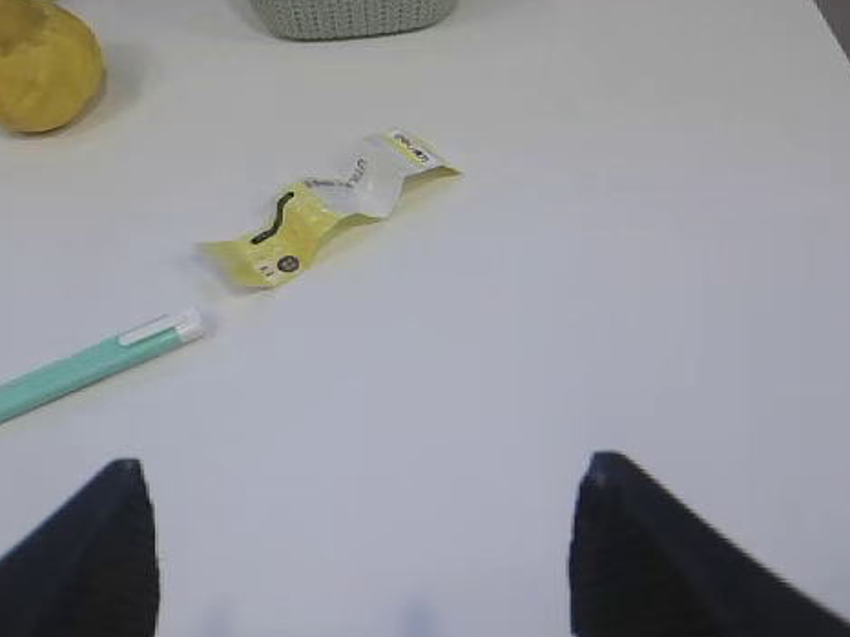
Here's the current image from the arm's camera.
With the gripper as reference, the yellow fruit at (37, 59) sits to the left.
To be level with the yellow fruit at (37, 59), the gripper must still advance 0.384 m.
